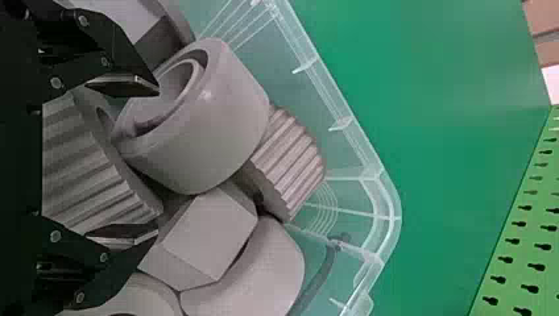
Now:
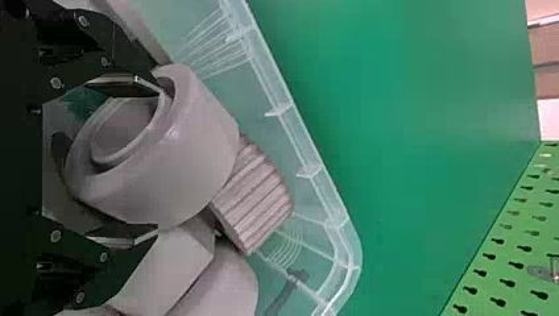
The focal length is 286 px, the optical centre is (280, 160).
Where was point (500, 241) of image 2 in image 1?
[527, 207]
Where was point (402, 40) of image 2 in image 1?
[400, 16]
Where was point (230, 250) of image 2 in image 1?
[270, 218]
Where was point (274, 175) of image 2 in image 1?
[305, 136]
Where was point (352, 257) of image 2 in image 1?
[392, 207]
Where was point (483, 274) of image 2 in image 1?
[516, 242]
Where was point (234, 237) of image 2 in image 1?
[274, 200]
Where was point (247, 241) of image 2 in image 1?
[288, 201]
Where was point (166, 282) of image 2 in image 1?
[217, 247]
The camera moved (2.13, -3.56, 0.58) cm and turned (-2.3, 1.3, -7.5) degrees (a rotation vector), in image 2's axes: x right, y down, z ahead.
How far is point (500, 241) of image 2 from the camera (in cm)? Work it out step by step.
Same point in image 1: (527, 207)
Lens distortion: small
With the camera's turn undone = (527, 207) rotated by (2.3, -1.3, 7.5) degrees = (507, 225)
Disparity in y = 225 - 241 = -16 px
Pixels from centre = 225 - 160 = 65 px
Depth = (focal length * move down - pixels from centre * move ahead) / disparity = (286 * (-3.56) - 65 * 0.58) / (-16) = (-1018.16 - 37.7) / (-16) = -1055.86 / (-16) = 66.0 cm
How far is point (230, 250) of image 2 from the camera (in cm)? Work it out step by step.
Same point in image 1: (270, 218)
Lens distortion: small
With the camera's turn undone = (270, 218) rotated by (2.3, -1.3, 7.5) degrees = (257, 204)
Disparity in y = 204 - 250 = -46 px
Pixels from centre = 204 - 160 = 44 px
Depth = (focal length * move down - pixels from centre * move ahead) / disparity = (286 * (-3.56) - 44 * 0.58) / (-46) = (-1018.16 - 25.52) / (-46) = -1043.68 / (-46) = 22.7 cm
